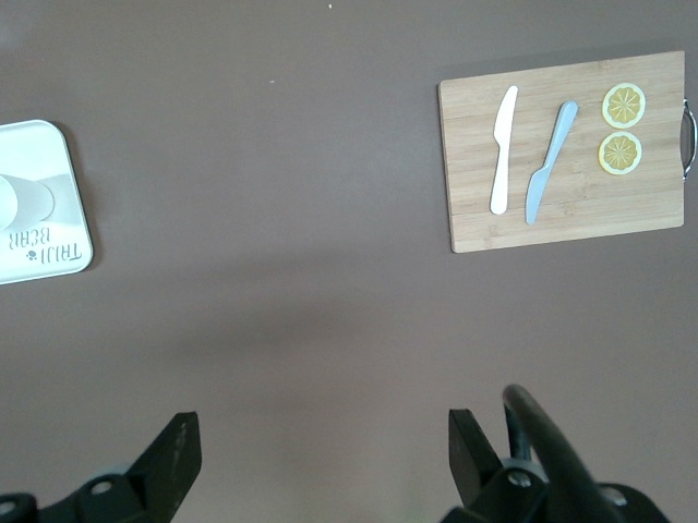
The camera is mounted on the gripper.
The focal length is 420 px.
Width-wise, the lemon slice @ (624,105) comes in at 6 cm.
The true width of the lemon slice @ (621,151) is 6 cm.
